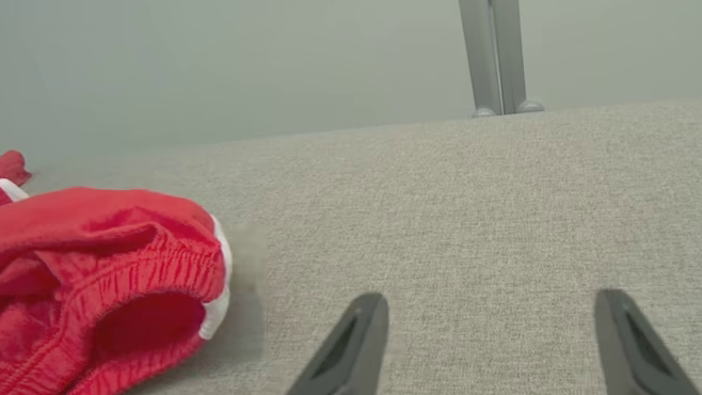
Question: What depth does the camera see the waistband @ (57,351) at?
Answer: 22.8 cm

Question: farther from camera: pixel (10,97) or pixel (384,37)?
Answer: Pixel (10,97)

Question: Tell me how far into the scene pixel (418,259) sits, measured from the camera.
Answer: 24.9 cm

